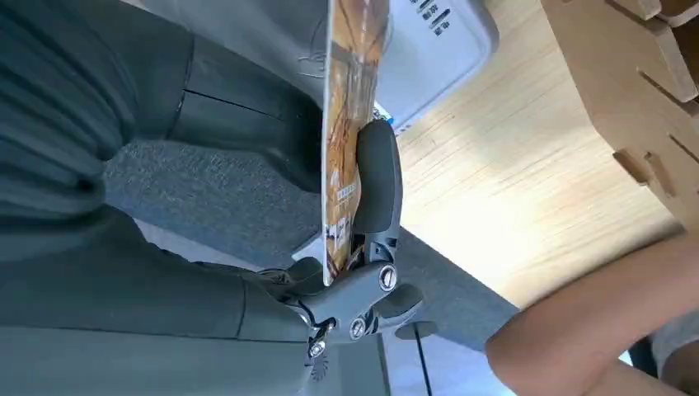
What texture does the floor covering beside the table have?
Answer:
Speckled, like carpet
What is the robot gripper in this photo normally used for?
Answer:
Grasping and holding objects
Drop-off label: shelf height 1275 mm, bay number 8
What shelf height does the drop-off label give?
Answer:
1275 mm
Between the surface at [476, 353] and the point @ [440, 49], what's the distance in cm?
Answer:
296.5cm
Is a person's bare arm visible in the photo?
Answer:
Yes, a bare arm can be seen at the lower right.
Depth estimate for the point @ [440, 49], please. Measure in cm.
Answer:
13.7cm
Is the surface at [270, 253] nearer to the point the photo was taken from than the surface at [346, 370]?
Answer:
nope
